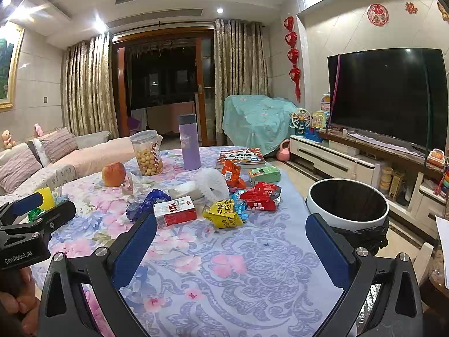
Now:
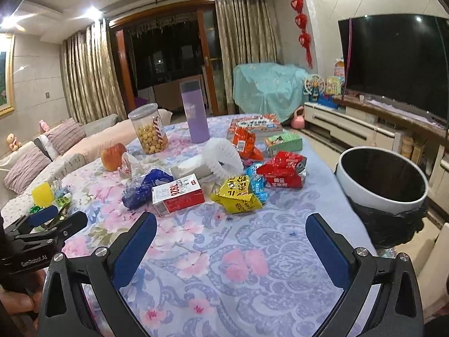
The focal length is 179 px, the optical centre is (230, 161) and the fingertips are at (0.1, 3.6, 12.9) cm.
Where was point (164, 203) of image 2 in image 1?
[163, 217]
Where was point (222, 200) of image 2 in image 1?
[212, 217]
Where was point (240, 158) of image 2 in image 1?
[227, 186]
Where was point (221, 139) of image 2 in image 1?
[212, 169]
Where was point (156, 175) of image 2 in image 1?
[157, 194]
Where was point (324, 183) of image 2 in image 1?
[294, 208]
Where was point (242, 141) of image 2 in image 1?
[229, 172]
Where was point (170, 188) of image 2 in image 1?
[169, 205]
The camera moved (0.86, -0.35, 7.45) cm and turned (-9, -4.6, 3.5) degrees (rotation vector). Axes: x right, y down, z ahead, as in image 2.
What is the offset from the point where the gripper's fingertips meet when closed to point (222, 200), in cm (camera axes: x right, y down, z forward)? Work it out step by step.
Same point in image 1: (212, 217)
Lens distortion: too large to triangulate
Depth by eye ≈ 24.6 cm
Right of the camera = (x - centre x) * depth / focal length = (222 - 230) * 24.6 / 179 = -1.1 cm
Down from the camera = (y - centre y) * depth / focal length = (200 - 161) * 24.6 / 179 = 5.4 cm
Offset = (right, down, depth) - fingertips = (-1.1, 5.4, 24.6) - (0.1, 3.6, 12.9) = (-1.2, 1.8, 11.7) cm
Would closing now pinch that exact spot? no
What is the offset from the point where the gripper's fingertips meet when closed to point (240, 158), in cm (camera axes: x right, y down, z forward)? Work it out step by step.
Same point in image 1: (227, 186)
Lens distortion: small
Corrected for the turn = (227, 186) rotated by (9, 4.6, -3.5) degrees = (242, 157)
Parallax in x = 242 - 240 = 2 px, too small to triangulate
Depth by eye ≈ 33.0 cm
Right of the camera = (x - centre x) * depth / focal length = (240 - 230) * 33.0 / 179 = 1.8 cm
Down from the camera = (y - centre y) * depth / focal length = (158 - 161) * 33.0 / 179 = -0.6 cm
Offset = (right, down, depth) - fingertips = (1.8, -0.6, 33.0) - (0.1, 3.6, 12.9) = (1.7, -4.2, 20.1) cm
Would closing now pinch that exact spot? no
